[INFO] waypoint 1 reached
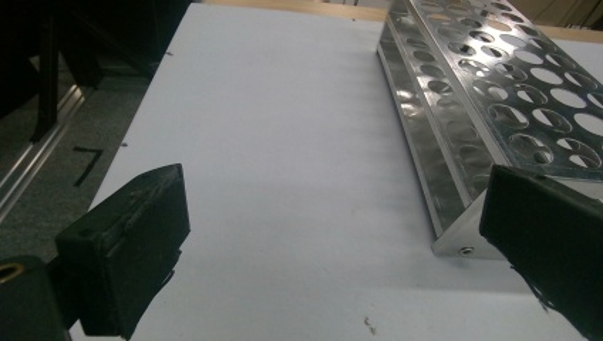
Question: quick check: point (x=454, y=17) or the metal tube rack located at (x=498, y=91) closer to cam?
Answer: The metal tube rack located at (x=498, y=91) is nearer.

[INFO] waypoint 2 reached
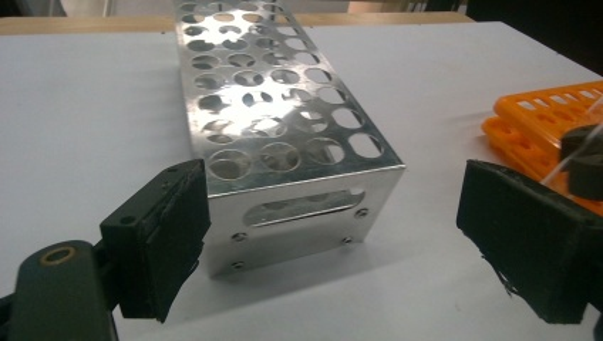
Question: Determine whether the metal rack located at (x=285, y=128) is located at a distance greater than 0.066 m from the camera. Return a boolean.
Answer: True

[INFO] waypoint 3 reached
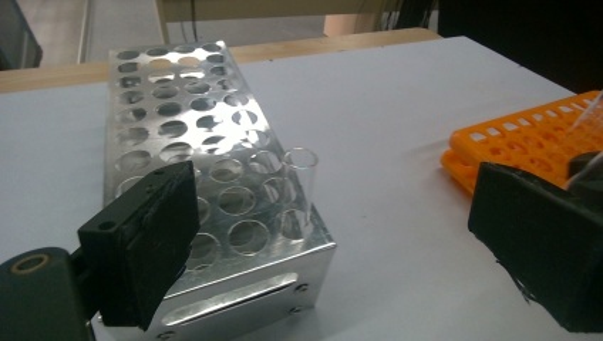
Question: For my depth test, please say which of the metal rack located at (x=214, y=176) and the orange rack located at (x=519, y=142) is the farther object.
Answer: The orange rack is farther.

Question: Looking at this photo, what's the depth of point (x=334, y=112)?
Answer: About 0.361 m.

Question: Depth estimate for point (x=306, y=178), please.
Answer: It's about 0.131 m away.

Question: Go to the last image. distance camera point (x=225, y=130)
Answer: Around 0.202 m.

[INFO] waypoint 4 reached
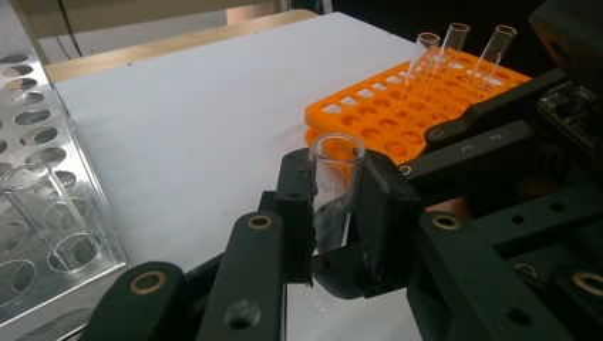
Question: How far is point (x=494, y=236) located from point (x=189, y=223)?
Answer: The distance is about 0.203 m.

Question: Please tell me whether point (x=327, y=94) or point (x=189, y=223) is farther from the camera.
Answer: It's point (x=327, y=94).

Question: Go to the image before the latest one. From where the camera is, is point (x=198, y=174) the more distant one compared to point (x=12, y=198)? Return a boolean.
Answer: False

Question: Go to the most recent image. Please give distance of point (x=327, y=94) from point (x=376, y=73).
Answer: Somewhere around 0.096 m.

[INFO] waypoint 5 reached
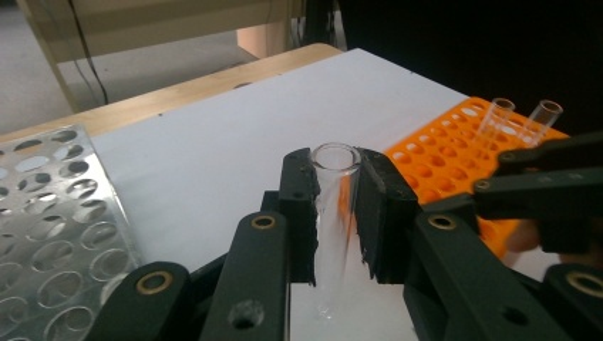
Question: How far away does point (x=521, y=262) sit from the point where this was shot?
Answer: I'd estimate 0.266 m.

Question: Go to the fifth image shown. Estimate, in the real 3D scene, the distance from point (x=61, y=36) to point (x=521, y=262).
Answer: Best guess: 1.573 m.

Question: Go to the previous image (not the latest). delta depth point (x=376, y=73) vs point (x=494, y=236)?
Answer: I'd say 0.349 m.

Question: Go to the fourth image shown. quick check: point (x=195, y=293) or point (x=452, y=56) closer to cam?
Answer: Closer: point (x=195, y=293)

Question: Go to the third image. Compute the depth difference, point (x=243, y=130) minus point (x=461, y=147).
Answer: -0.058 m.

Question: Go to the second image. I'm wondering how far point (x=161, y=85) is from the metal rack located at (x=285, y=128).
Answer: About 0.197 m apart.

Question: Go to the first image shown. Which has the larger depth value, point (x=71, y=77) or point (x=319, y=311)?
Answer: Point (x=71, y=77) is more distant.

